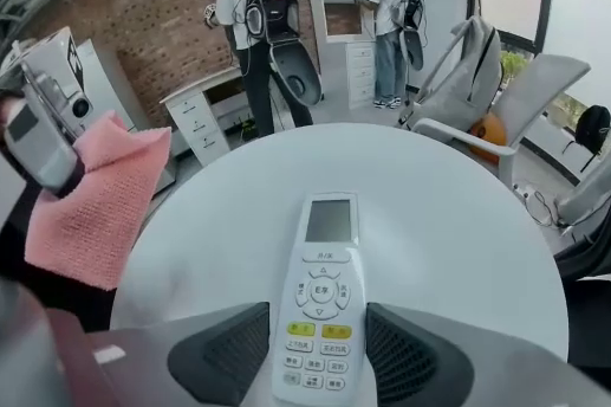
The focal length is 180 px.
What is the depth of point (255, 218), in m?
0.179
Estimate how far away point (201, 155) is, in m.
1.503
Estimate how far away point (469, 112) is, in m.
0.404
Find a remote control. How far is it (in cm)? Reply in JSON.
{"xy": [317, 363], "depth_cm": 7.6}
